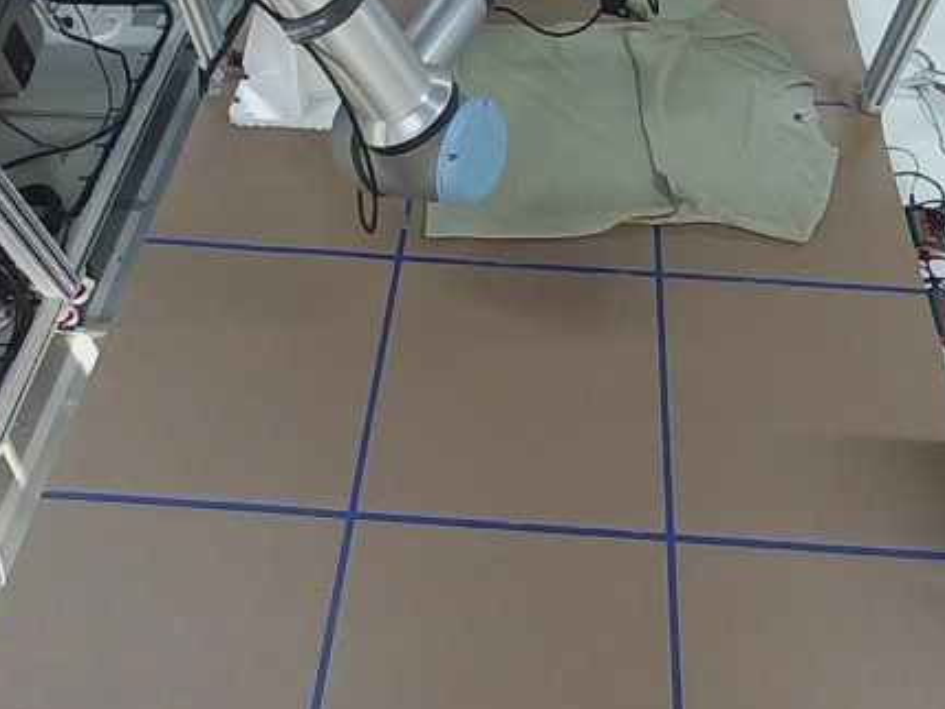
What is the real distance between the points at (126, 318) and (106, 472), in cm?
23.8
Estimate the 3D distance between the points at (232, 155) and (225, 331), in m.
0.352
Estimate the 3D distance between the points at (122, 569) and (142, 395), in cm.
23.8
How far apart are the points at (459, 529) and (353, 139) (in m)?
0.490
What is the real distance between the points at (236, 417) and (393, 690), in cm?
41.0
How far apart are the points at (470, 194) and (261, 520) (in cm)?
49.6
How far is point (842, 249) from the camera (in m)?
1.267
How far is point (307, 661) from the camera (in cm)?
92.7
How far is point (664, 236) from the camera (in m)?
1.277
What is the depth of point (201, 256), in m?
1.257
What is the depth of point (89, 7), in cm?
284.1
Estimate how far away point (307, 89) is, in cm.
140.1
